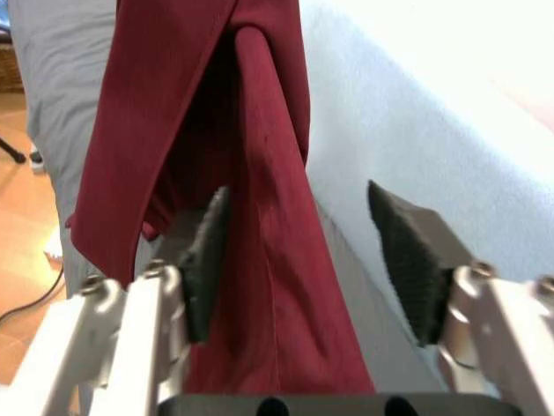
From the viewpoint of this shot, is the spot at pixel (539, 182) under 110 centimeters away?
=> yes
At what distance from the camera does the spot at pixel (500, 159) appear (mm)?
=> 479
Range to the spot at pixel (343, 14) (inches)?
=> 25.7
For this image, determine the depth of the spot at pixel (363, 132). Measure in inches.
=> 26.8
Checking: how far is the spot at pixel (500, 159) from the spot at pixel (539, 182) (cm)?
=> 5.7
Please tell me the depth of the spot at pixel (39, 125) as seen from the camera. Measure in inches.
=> 27.7
